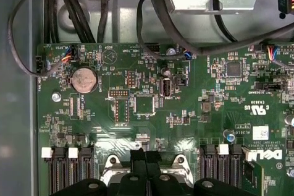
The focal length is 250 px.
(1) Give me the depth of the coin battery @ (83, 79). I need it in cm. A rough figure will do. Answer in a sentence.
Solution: Measured from the camera, the coin battery @ (83, 79) is 19 cm away.
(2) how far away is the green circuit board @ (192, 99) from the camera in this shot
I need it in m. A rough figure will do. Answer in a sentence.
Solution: From the lens, the green circuit board @ (192, 99) is about 0.20 m away.
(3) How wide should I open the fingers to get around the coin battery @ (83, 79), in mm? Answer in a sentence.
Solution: Side to side, the width of the coin battery @ (83, 79) is about 21 mm.
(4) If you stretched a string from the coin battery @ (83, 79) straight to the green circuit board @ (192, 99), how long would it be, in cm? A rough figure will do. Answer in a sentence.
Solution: From the coin battery @ (83, 79) to the green circuit board @ (192, 99) it is 9 cm.
